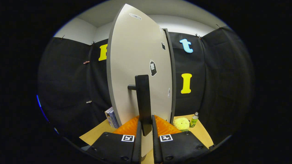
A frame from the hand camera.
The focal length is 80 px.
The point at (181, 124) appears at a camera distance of 0.551 metres.
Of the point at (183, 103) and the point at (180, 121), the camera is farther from the point at (183, 103).
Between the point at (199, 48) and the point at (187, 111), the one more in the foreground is the point at (199, 48).
